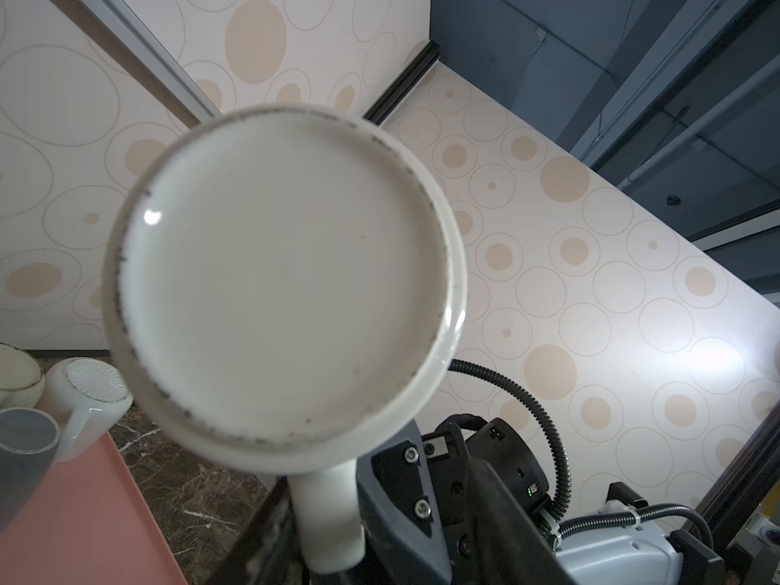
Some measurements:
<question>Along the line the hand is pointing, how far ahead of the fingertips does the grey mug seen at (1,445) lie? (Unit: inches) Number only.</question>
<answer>5.1</answer>
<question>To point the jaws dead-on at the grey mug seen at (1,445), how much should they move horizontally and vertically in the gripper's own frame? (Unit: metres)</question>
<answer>0.313 left / 0.137 down</answer>
